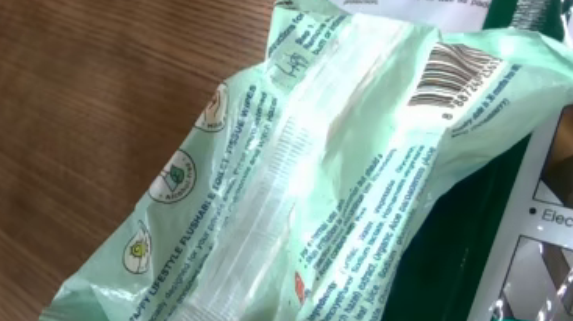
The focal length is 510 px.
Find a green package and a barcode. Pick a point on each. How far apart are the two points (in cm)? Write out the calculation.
Green package: pixel (244, 265), depth ≈ 10.5 cm
Barcode: pixel (459, 67), depth ≈ 10.1 cm
Offset in the image plane ≈ 5.9 cm
Depth offset = 10.5 − 10.1 = 0.4 cm
Total distance = √(offset in the image plane² + depth offset²) = √(5.9² + 0.4²) = 5.9 cm
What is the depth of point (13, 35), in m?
0.267
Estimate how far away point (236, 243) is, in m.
0.107
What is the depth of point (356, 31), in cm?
10.9
